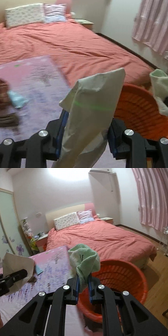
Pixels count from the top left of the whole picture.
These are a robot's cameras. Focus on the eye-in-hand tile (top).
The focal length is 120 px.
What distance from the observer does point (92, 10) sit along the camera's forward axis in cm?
240.5

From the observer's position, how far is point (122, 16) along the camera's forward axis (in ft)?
7.62

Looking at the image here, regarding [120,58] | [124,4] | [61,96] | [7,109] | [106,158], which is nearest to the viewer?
[106,158]

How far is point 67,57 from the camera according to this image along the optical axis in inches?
39.78

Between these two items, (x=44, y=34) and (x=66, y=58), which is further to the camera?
(x=44, y=34)

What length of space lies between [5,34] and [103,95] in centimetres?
165.6

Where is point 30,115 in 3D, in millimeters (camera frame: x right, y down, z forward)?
(-129, 76, 263)

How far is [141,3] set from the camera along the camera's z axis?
1760mm

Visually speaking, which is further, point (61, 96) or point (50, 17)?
point (50, 17)

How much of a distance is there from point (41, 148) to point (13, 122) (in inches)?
8.99

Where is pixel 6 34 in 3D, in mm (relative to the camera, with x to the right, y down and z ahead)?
(-1002, -631, 1231)

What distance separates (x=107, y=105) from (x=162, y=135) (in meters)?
0.37

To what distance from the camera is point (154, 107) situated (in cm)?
38.7

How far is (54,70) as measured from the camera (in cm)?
41.1

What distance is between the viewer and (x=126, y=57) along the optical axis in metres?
1.17

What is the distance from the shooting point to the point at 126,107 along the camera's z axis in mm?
461

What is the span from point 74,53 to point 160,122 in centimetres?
91.4
